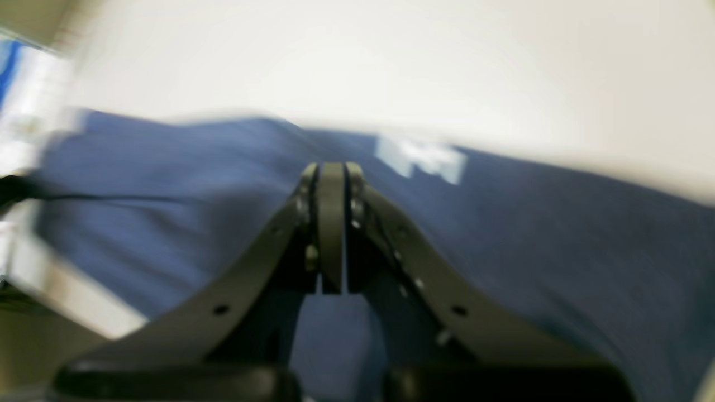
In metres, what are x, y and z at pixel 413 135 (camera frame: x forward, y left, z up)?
(0.190, -0.034, 0.041)

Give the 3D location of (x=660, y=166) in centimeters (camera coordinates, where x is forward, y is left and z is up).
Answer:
(14.1, -14.2, 1.7)

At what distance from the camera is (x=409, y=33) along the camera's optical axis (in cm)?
20.1

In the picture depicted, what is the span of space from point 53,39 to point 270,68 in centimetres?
38.1

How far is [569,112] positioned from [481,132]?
0.043m

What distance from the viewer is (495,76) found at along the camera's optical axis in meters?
0.176

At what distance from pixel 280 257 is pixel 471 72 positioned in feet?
0.538

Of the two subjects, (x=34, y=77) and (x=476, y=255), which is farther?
(x=34, y=77)

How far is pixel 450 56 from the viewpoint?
0.617 ft

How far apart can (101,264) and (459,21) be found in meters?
0.370

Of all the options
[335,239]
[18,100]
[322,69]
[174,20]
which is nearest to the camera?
[335,239]

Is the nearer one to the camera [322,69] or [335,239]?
[335,239]

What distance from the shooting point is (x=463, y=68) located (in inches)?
7.22

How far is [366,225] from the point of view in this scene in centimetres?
9.1

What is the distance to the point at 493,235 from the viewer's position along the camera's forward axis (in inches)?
6.59

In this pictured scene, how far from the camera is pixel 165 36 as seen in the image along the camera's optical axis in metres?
0.309

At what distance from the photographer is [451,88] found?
0.184 m

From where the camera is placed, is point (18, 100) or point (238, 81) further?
point (18, 100)

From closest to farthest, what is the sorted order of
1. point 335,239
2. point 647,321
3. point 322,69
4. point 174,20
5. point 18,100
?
point 335,239 < point 647,321 < point 322,69 < point 174,20 < point 18,100

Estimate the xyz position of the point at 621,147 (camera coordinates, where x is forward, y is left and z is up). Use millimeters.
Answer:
(148, -128, 26)

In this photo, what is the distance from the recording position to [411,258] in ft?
0.241

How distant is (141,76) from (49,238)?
0.689 ft

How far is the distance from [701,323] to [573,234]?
61 mm
